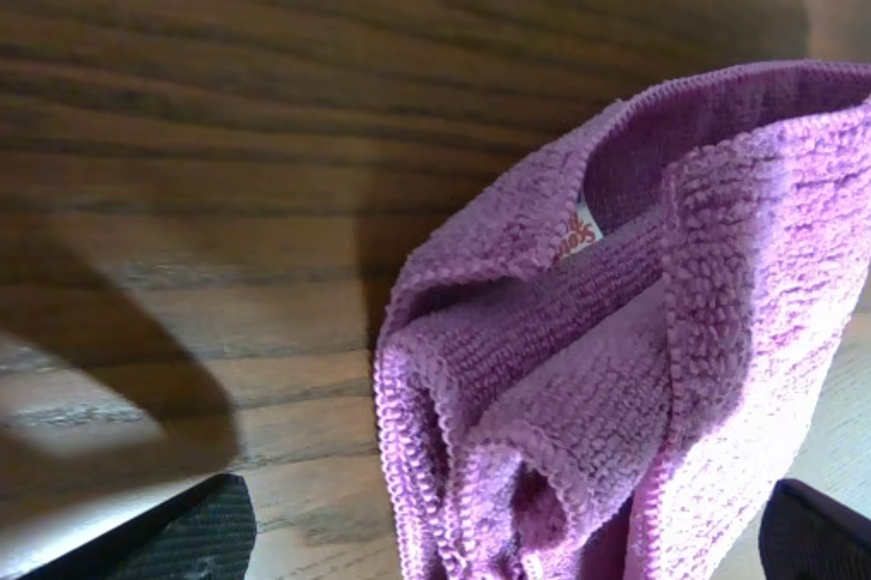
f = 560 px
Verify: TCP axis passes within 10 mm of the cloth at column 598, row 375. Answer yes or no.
No
